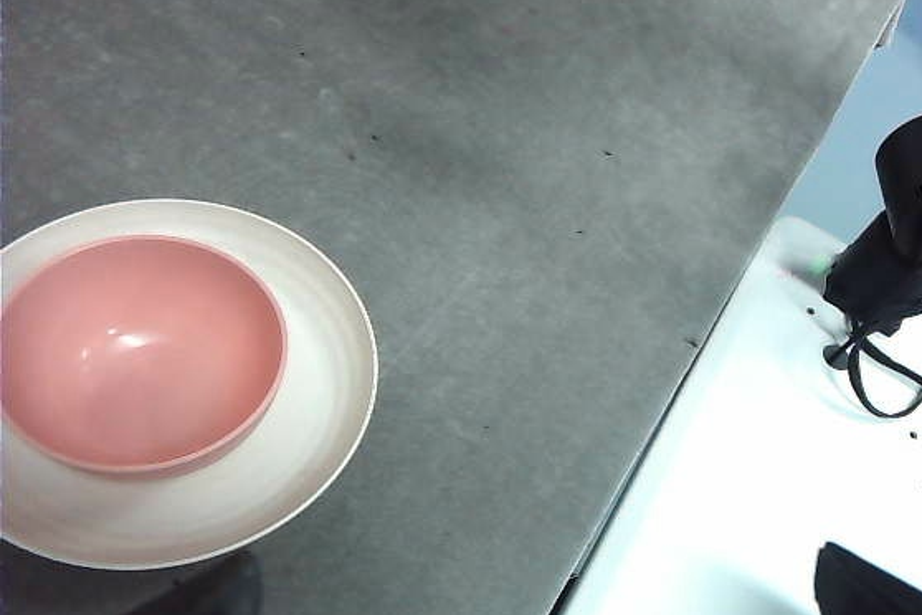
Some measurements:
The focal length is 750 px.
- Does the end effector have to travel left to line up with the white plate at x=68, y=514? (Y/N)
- Y
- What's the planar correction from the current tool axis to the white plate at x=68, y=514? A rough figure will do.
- left: 213 mm / down: 101 mm
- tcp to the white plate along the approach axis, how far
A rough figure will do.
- approx. 192 mm
